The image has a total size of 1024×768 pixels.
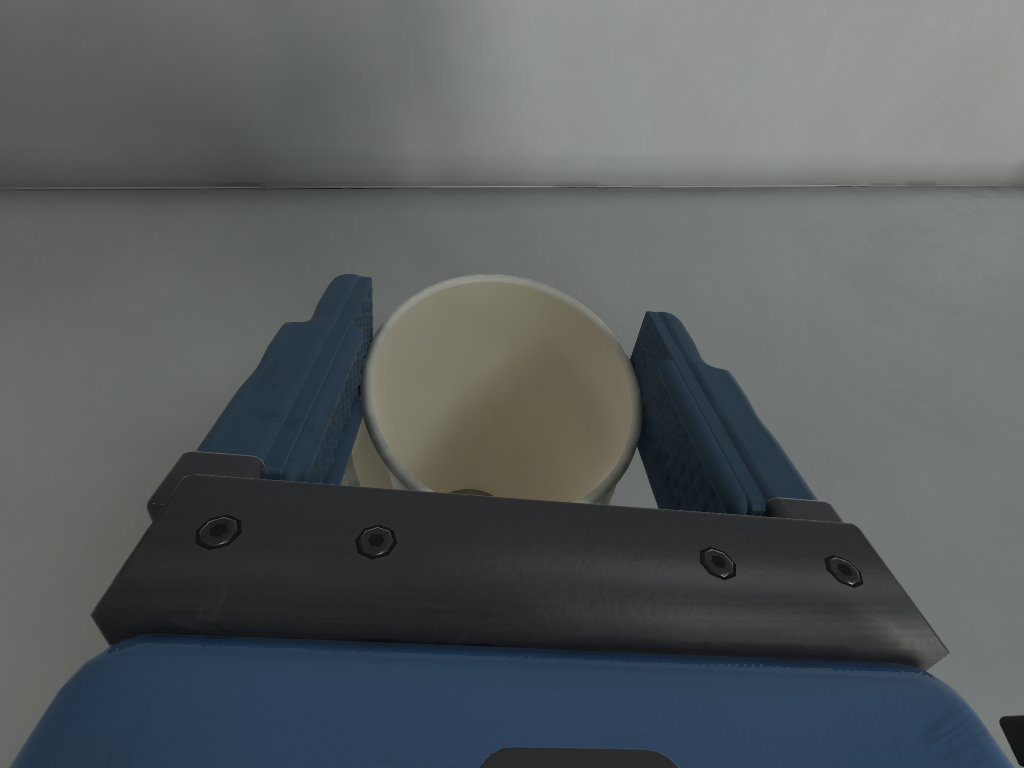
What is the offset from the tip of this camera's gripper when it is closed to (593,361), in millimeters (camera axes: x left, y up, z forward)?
(-29, -7, 14)

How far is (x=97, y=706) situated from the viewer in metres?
0.042

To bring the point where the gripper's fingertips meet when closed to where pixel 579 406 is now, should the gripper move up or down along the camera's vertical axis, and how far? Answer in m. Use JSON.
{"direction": "down", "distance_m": 0.023}

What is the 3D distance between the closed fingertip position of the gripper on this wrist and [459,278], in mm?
28

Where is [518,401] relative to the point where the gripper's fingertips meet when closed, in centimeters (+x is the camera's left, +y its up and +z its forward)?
(-0.4, -2.2, 5.3)

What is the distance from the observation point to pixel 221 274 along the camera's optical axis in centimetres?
37.6

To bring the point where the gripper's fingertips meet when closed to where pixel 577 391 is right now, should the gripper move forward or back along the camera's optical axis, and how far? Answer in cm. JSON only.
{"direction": "forward", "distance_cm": 2.6}

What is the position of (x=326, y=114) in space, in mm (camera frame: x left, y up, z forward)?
(154, 224, 417)

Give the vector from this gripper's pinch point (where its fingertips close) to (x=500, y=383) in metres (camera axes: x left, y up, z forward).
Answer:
(0.003, -0.015, 0.049)

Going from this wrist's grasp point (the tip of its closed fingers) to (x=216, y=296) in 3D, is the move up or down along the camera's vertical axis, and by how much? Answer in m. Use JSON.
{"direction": "up", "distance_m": 0.048}

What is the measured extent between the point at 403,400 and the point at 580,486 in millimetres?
68

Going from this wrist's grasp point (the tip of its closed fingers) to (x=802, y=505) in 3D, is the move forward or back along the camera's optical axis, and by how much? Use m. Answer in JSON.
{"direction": "back", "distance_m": 0.065}

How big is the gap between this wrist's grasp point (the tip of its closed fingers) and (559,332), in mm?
29

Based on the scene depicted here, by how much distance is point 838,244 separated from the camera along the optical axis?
0.537 m

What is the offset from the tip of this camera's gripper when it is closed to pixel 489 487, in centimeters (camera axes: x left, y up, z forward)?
(1.0, -6.7, 9.9)

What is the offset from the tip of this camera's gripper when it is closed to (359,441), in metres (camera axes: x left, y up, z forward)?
(0.049, -0.034, 0.013)

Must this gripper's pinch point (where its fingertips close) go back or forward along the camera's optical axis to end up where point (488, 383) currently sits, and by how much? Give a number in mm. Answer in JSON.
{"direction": "forward", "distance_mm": 50}

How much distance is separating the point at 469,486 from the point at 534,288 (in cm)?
12.2

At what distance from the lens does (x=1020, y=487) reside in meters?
0.360

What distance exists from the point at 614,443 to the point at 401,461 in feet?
0.271
